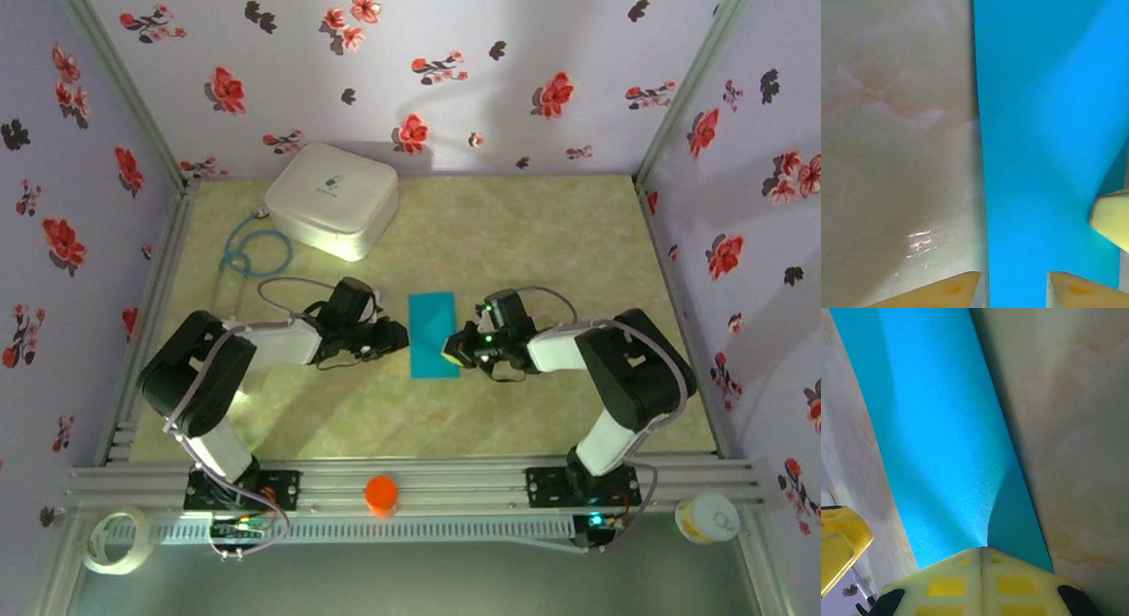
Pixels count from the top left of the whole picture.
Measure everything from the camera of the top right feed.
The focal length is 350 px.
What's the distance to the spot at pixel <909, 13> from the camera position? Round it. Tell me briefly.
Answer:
Roughly 0.09 m from the viewpoint.
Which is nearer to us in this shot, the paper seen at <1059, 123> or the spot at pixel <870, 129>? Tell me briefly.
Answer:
The spot at pixel <870, 129>, by the look of it.
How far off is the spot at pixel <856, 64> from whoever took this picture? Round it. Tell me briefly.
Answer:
0.09 m, roughly.
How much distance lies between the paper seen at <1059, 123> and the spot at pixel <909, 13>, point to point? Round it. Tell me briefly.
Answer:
approx 0.07 m
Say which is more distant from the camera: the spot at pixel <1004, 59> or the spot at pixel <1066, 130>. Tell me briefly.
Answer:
the spot at pixel <1066, 130>
